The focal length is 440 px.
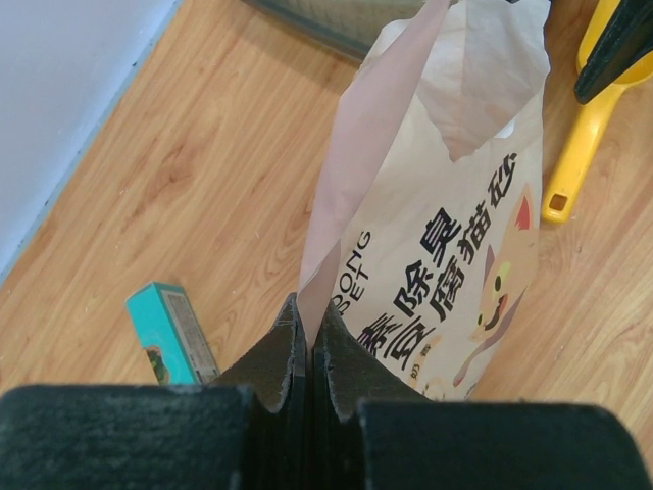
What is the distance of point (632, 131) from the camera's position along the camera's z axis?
37.0cm

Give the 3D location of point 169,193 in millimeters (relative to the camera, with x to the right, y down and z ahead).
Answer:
(-185, -61, 515)

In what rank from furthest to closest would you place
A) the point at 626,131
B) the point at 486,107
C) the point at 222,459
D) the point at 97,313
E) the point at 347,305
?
the point at 97,313, the point at 626,131, the point at 486,107, the point at 347,305, the point at 222,459

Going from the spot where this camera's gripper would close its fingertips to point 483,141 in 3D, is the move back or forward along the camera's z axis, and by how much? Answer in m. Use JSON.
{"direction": "forward", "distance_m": 0.042}

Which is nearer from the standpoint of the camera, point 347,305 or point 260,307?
point 347,305

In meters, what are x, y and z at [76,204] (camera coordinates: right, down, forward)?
(-0.326, -0.052, 0.562)

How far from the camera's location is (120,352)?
485 millimetres

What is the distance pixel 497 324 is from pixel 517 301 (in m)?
0.030

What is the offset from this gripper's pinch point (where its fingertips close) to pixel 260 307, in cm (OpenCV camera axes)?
(-6.1, 4.4, 29.3)

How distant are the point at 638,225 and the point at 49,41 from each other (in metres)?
0.639

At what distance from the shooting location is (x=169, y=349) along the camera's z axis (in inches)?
16.09

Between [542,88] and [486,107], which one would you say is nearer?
[486,107]

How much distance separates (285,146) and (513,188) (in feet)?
0.967

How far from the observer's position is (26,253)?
572 mm

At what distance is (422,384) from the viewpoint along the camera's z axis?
9.24 inches

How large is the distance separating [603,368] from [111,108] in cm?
62.5

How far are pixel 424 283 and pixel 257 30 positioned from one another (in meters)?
0.452

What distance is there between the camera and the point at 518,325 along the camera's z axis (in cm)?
36.2

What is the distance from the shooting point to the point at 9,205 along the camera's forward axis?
0.566 m

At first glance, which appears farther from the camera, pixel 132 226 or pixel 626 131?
pixel 132 226

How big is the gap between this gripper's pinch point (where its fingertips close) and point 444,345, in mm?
114

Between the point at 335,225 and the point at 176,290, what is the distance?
0.385m

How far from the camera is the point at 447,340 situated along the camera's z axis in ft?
0.763

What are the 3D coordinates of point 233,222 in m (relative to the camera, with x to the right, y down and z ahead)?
(-0.102, -0.025, 0.476)

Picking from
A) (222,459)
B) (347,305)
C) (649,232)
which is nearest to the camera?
(222,459)

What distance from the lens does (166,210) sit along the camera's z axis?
0.510 meters

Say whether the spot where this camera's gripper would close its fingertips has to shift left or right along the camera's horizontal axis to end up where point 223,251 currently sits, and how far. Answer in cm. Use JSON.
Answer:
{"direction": "left", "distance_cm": 10.5}
